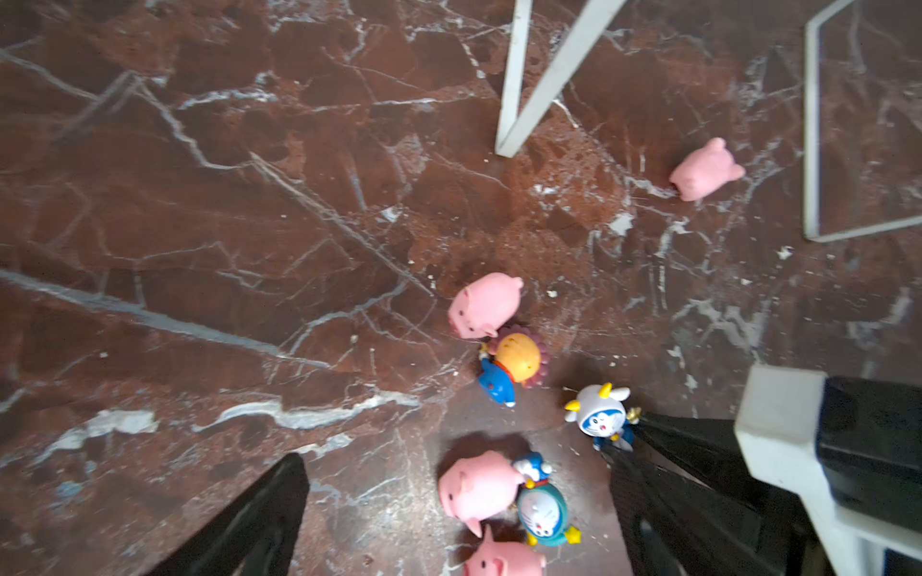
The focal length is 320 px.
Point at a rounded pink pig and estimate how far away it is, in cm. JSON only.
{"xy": [484, 305], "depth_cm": 19.6}
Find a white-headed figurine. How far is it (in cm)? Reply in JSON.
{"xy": [597, 411], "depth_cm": 19.7}
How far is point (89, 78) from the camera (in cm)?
19.1
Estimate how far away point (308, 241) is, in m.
0.205
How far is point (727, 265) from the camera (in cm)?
26.4
